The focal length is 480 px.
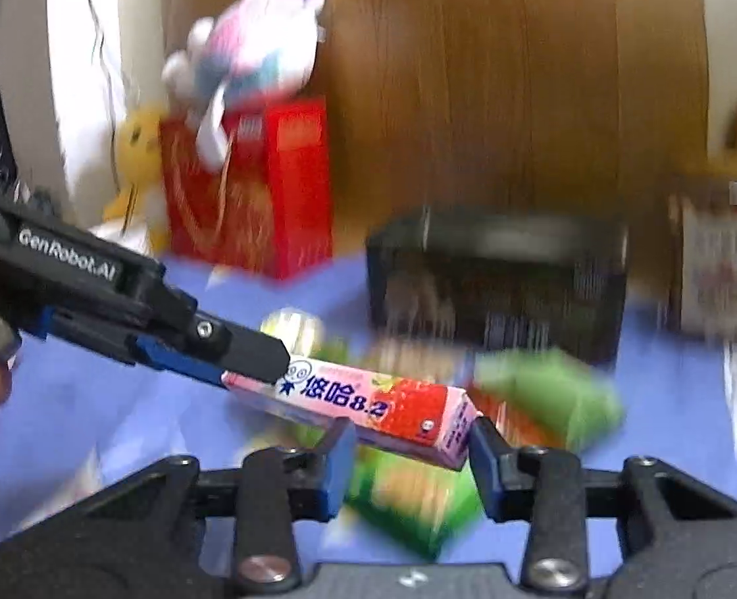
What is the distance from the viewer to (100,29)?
68.1 cm

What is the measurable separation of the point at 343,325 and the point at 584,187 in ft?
0.893

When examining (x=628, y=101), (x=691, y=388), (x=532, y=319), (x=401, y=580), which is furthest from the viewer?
(x=628, y=101)

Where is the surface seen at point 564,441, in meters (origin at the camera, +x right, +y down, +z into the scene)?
(0.101, 0.074, 0.232)

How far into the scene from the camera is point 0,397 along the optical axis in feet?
0.483

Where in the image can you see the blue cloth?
[718,482]

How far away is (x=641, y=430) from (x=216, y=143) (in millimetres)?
451

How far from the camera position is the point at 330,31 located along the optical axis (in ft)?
1.690

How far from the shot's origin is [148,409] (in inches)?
12.16

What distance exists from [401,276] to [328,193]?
0.234 metres

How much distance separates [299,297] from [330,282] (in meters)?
0.047

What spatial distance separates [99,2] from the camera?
0.658m

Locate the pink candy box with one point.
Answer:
[357, 409]

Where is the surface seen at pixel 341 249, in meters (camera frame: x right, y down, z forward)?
(-0.033, -0.061, 0.597)

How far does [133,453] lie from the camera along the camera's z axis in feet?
0.878

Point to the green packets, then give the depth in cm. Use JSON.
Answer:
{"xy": [547, 403], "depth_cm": 24.6}

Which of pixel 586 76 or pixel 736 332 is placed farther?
pixel 586 76

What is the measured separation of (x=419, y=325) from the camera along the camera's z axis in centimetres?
37.8

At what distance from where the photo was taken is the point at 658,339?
340mm

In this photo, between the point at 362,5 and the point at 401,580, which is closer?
the point at 401,580

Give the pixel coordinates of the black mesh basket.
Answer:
(494, 278)
